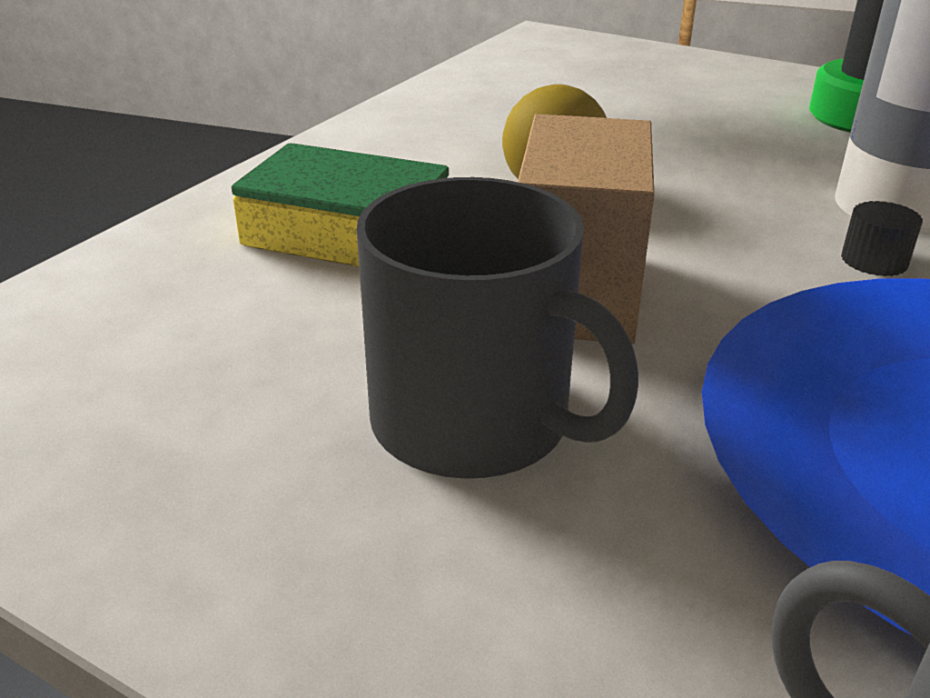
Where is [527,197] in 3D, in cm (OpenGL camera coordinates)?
(2.5, 6.2, -37.5)

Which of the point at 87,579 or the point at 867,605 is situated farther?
the point at 87,579

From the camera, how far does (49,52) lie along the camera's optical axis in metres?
3.32

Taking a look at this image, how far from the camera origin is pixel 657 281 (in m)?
0.49

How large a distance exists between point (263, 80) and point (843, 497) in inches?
119.71

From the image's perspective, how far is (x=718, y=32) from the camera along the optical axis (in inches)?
101.40

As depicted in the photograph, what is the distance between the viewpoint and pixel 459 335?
1.065 feet

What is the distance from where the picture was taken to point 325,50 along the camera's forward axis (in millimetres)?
2978

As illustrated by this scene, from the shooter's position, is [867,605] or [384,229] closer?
[867,605]

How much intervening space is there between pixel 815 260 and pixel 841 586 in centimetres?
32.4

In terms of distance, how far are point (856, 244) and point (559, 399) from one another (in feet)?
0.76

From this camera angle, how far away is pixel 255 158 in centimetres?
62.6

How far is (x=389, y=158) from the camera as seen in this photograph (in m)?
0.53

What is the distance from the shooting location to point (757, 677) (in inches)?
11.32

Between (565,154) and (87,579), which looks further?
(565,154)

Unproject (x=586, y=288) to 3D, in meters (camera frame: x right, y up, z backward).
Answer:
(0.056, 0.028, -0.427)

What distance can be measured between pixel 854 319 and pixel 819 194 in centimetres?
17.0
